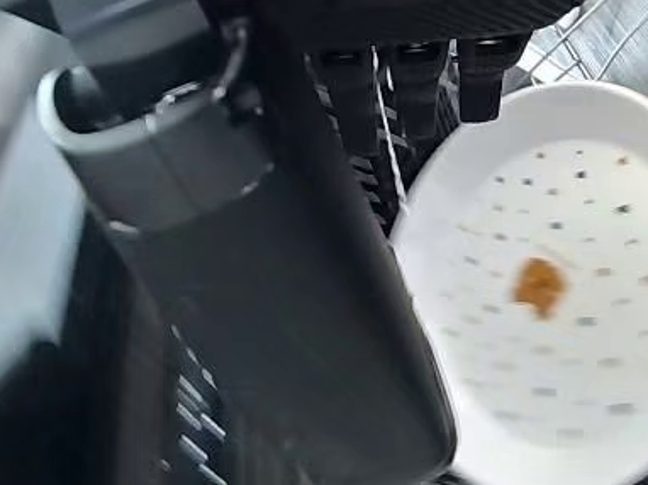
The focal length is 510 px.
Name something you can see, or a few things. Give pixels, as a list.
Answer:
- orange-brown crumb [540,285]

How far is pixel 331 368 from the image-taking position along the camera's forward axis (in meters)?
0.071

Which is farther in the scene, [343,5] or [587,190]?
[587,190]

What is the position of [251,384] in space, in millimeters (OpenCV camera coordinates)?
(-10, 20, 73)

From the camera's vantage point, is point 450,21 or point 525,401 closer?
point 450,21

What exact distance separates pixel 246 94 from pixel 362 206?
0.023 metres

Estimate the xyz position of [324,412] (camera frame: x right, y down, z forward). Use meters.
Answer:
(0.000, 0.025, 0.077)

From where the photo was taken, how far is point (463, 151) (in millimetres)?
267

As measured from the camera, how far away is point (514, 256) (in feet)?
0.844

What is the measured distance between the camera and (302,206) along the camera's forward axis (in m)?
0.058

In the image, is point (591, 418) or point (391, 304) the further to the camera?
point (591, 418)

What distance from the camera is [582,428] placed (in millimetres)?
221

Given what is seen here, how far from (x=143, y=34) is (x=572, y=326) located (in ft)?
0.776

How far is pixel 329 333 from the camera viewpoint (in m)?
0.068

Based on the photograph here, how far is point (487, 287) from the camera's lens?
10.41 inches

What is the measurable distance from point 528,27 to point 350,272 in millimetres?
39

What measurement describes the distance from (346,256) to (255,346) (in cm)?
1.7

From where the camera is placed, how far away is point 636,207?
0.733 ft
